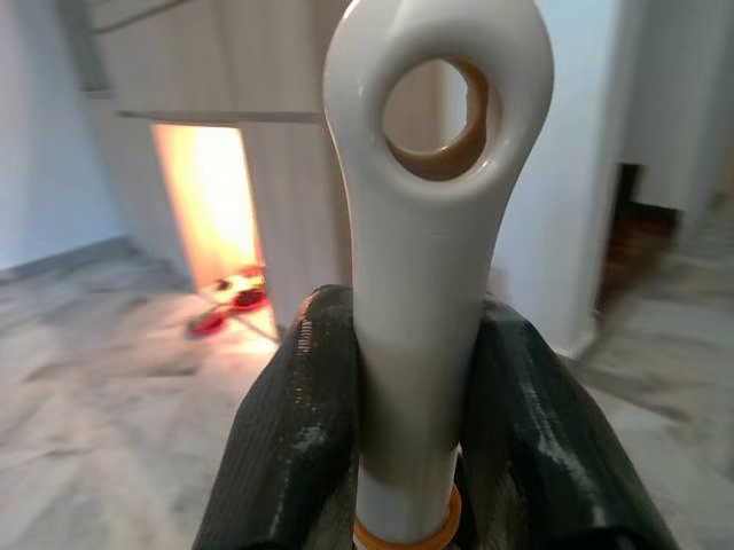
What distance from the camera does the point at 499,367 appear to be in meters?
0.070

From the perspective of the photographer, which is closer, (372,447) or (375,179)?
(375,179)

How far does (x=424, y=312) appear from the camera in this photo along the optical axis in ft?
0.218

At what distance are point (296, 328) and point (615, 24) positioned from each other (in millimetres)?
1143

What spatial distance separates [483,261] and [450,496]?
0.179 ft

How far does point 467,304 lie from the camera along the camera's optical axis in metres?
0.068

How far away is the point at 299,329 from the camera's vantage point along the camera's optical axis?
2.88 inches

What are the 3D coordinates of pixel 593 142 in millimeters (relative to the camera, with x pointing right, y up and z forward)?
(491, 294, 1034)

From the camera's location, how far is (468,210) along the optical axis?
6.3 cm

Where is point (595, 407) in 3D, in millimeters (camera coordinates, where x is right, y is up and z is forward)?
(32, -19, 67)

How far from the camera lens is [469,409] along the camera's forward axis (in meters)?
0.080

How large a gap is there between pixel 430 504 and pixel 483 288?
47 millimetres

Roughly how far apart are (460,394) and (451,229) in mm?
31

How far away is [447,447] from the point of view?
8.4cm

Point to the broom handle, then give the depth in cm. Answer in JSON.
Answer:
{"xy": [430, 287], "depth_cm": 6.5}

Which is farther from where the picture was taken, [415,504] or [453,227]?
[415,504]

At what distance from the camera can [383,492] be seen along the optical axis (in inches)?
3.43
